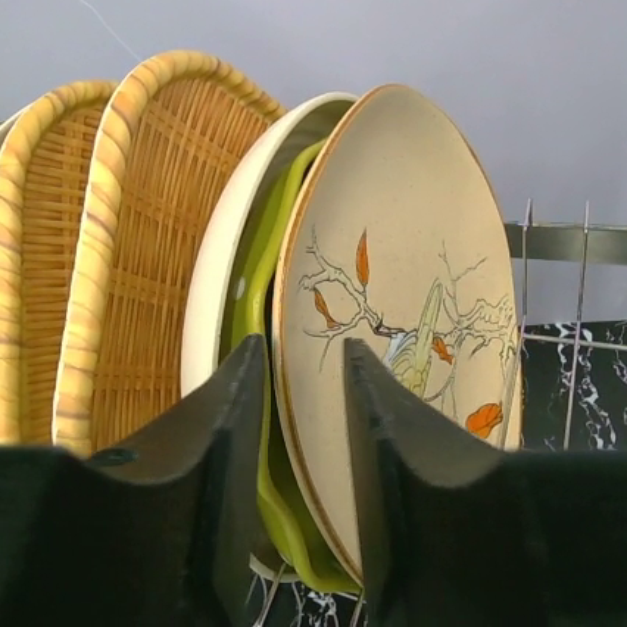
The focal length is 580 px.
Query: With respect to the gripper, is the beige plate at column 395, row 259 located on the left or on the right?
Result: Right.
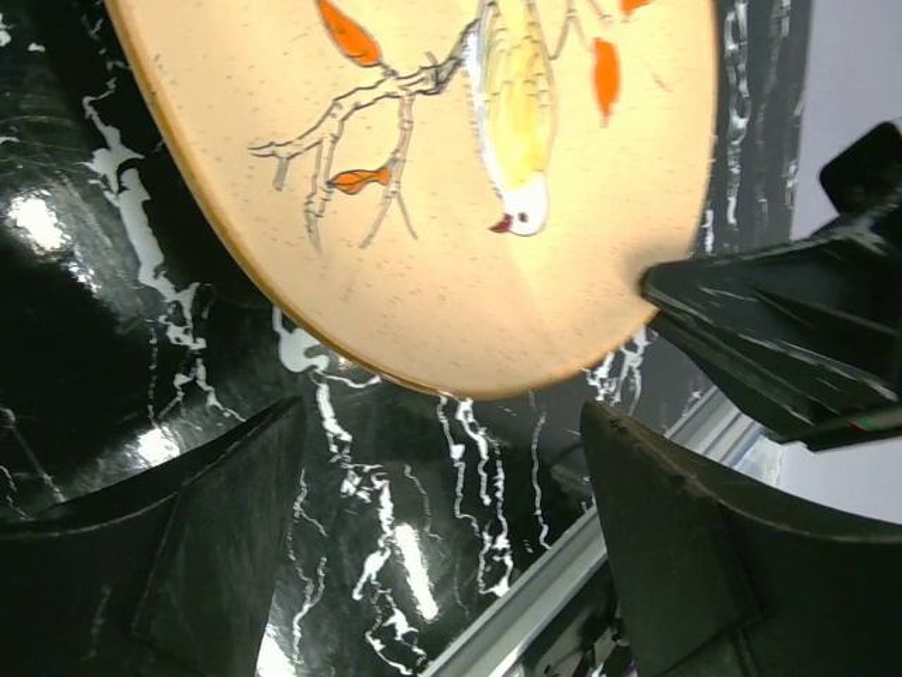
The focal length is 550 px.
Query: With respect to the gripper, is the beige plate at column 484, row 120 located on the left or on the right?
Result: Right.
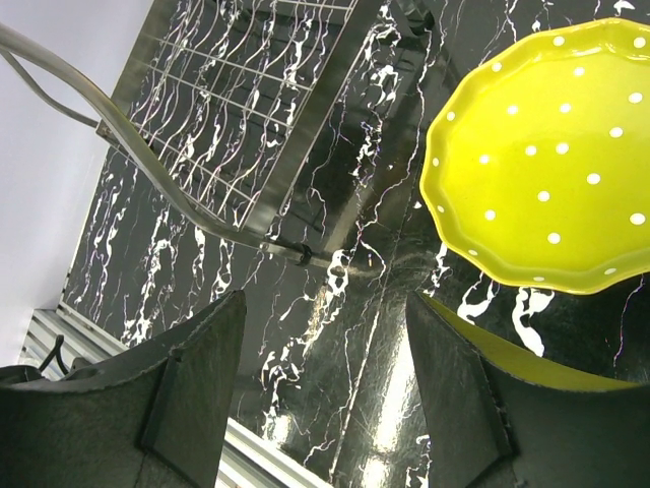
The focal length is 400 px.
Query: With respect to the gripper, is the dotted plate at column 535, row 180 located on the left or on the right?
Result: Right.
